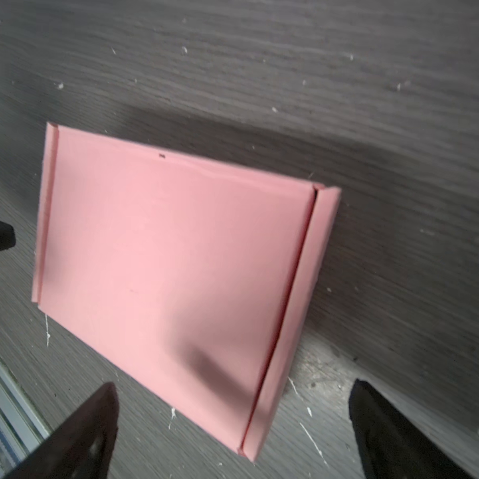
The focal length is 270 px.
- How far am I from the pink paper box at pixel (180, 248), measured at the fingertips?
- 2.2 inches.
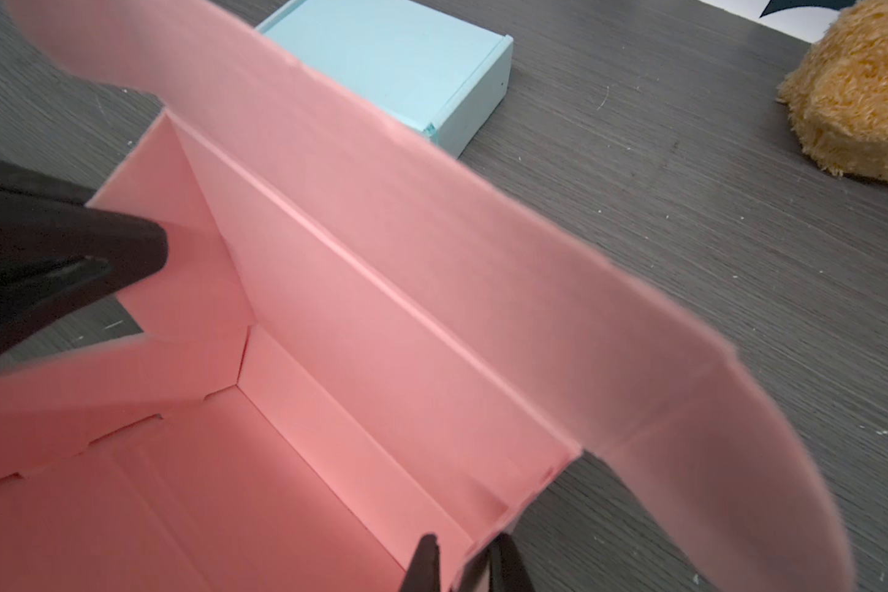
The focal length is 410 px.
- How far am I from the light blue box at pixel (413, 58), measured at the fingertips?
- 10.9 inches.
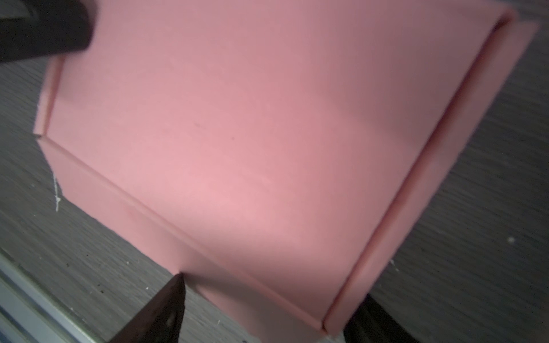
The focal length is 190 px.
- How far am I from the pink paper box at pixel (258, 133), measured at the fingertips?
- 2.8 inches.
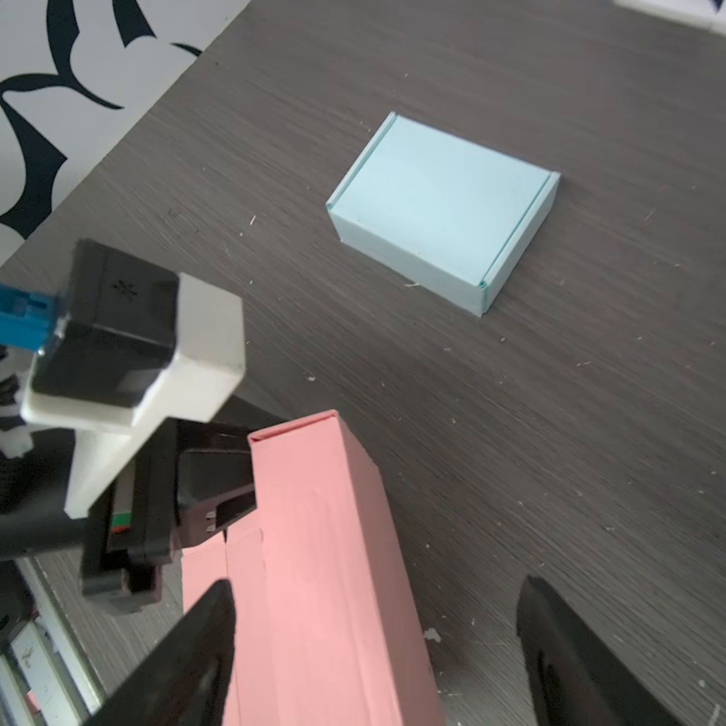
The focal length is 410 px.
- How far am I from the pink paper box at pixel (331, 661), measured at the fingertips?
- 2.7 inches.
